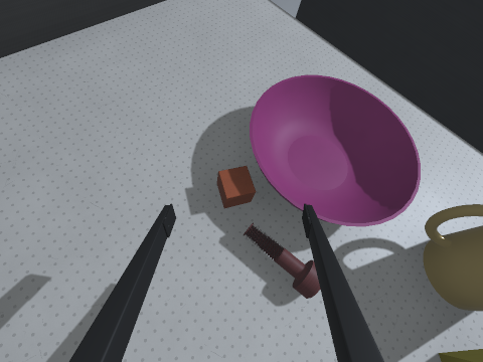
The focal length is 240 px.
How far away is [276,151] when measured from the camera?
0.280m

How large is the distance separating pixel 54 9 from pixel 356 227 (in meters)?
0.441

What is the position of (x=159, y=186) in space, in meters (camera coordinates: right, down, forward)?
(-0.085, 0.006, 0.248)

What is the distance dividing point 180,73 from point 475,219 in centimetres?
41.8

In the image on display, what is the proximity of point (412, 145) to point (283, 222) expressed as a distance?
0.165 meters

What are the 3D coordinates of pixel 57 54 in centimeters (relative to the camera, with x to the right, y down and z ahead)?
(-23.3, -16.2, 30.5)

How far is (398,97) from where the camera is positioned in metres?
0.365

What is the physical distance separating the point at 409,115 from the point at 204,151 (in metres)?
0.312

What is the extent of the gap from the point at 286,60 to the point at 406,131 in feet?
0.657

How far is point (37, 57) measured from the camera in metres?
0.298

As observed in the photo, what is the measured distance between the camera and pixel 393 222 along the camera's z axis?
270 millimetres

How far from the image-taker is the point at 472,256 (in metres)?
0.206

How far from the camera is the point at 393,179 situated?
260mm

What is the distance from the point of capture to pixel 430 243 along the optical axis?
257 millimetres

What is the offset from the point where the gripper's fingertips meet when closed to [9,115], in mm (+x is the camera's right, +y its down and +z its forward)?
(-247, -88, 116)

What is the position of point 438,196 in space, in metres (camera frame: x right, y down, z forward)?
(0.249, 0.020, 0.294)

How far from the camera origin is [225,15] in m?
0.390

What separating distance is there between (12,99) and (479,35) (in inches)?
31.64

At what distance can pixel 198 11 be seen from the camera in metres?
0.384
